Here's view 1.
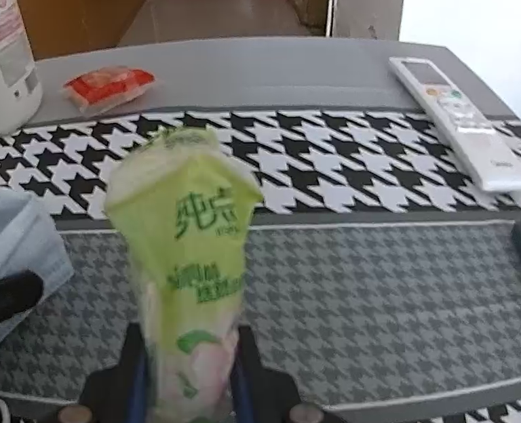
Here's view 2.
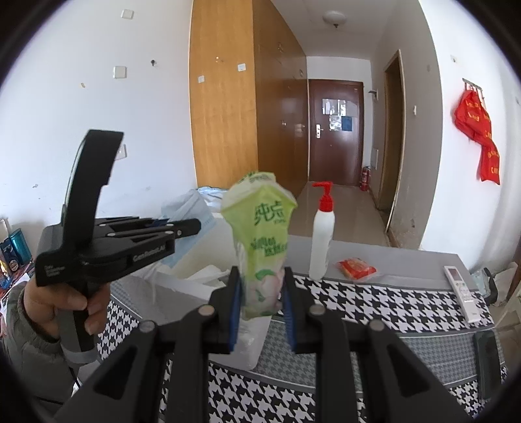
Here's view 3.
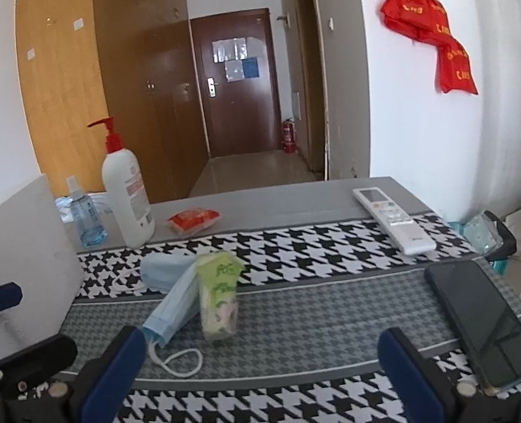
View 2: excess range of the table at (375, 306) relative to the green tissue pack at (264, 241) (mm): 212
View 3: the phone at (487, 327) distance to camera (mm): 178
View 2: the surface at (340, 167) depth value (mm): 3469
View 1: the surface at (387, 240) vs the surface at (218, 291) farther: surface at (387, 240)
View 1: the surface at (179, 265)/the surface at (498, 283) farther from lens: surface at (498, 283)
